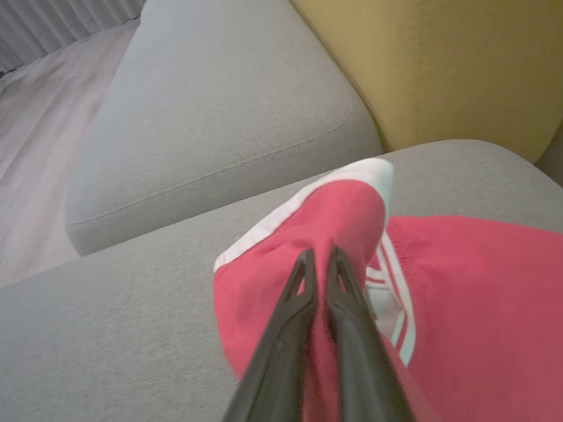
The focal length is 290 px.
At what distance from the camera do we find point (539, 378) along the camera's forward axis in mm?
133

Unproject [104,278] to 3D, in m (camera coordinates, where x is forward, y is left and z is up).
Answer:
(0.325, 0.187, -0.072)

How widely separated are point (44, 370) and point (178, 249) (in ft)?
0.504

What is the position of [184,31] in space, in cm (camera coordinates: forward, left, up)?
(86.1, 26.3, 49.2)

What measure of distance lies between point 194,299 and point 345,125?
334 mm

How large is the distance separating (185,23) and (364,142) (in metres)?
0.754

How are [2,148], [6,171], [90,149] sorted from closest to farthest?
1. [90,149]
2. [6,171]
3. [2,148]

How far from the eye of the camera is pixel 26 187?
4.624 feet

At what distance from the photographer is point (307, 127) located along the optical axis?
17.83 inches

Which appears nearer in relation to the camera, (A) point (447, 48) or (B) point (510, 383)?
(B) point (510, 383)

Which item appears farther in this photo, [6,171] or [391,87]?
[6,171]

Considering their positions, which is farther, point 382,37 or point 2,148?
point 2,148

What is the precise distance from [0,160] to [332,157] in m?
2.033

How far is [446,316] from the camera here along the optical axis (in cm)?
16.9

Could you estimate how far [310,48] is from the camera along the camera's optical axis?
1.981 ft

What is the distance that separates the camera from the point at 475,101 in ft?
1.264

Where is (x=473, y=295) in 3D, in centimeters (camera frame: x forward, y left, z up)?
(17.0, -12.4, -5.4)

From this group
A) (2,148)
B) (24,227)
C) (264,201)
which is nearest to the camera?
(264,201)

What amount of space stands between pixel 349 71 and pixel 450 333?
1.717 feet

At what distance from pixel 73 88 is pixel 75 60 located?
2.321ft

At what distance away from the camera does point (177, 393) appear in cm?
21.2

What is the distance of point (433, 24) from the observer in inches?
12.82

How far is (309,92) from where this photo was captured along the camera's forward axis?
497 mm
